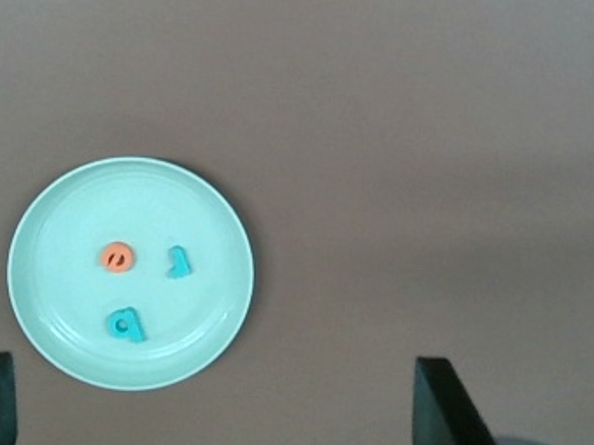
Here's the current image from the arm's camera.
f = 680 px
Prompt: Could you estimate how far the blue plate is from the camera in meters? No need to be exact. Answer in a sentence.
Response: The range from the camera to the blue plate is 0.58 meters.

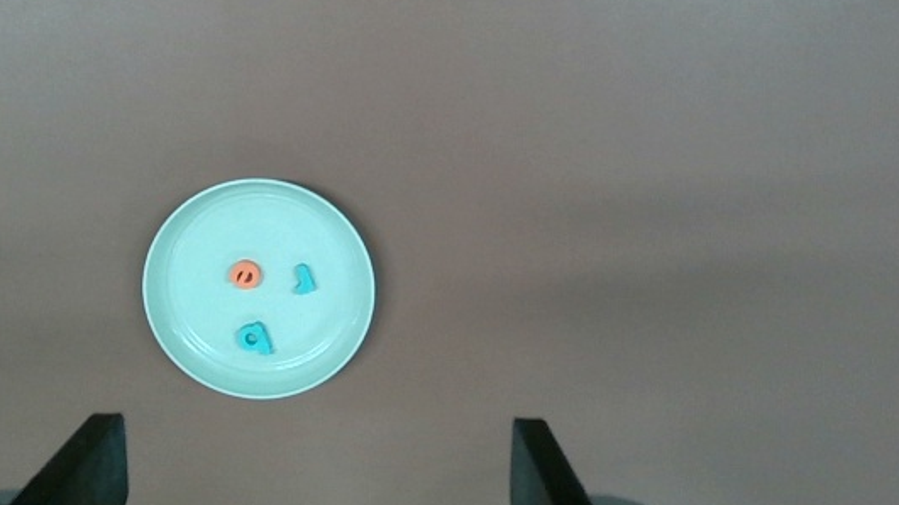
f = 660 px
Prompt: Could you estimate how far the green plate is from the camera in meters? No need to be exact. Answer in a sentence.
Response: The range from the camera to the green plate is 0.59 meters.

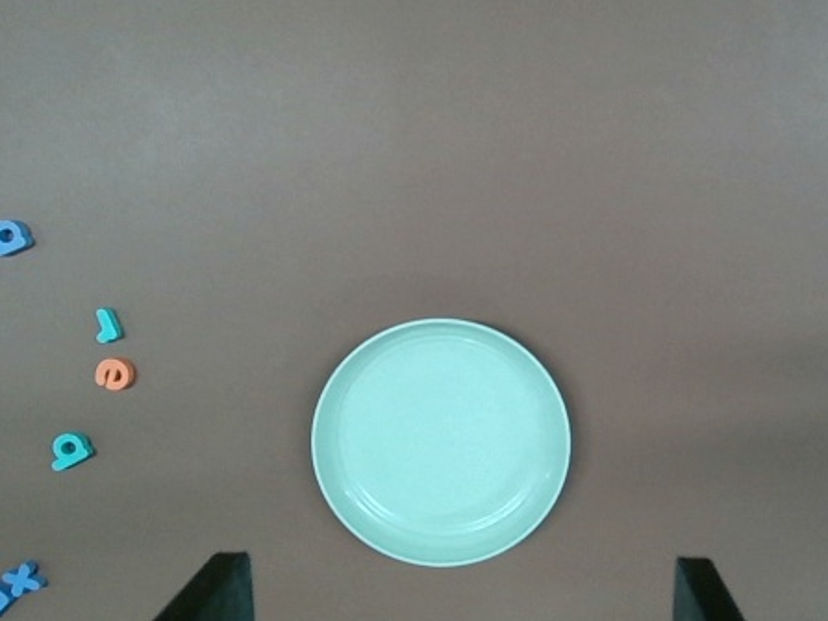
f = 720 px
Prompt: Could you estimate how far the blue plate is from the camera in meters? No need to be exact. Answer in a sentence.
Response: The range from the camera to the blue plate is 0.57 meters.

